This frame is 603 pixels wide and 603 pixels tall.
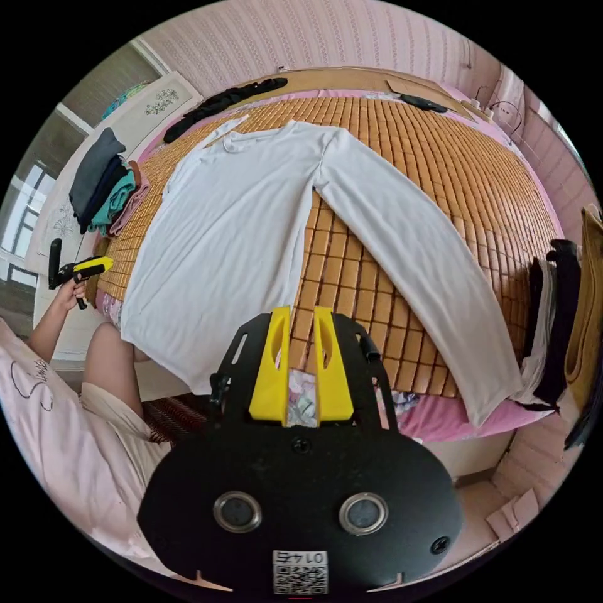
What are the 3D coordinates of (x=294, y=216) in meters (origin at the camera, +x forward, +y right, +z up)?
(0.260, -0.013, 0.144)

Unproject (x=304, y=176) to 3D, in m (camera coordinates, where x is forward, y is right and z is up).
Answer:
(0.273, 0.004, 0.239)

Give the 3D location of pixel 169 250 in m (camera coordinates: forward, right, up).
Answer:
(0.315, -0.295, 0.124)

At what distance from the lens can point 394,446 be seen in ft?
0.134

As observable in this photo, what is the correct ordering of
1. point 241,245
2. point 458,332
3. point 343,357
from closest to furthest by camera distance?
point 343,357 < point 458,332 < point 241,245

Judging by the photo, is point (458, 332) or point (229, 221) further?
point (229, 221)

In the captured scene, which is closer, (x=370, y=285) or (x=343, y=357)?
(x=343, y=357)

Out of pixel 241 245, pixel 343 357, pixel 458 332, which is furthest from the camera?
pixel 241 245

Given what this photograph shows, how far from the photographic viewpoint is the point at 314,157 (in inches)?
10.92

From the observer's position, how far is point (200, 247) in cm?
29.6

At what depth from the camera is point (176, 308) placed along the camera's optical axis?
0.287m

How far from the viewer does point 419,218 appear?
211 mm

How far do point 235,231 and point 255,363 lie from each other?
280 mm

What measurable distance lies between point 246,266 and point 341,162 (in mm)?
262

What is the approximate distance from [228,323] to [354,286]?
19.5cm

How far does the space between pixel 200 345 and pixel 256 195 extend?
0.292 meters

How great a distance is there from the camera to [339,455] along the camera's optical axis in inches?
1.59

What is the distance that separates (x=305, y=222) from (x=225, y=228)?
15.2cm

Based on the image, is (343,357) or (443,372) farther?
(443,372)

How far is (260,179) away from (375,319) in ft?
1.097

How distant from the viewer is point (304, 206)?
10.21 inches

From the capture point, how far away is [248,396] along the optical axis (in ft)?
0.206

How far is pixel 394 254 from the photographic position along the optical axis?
209mm
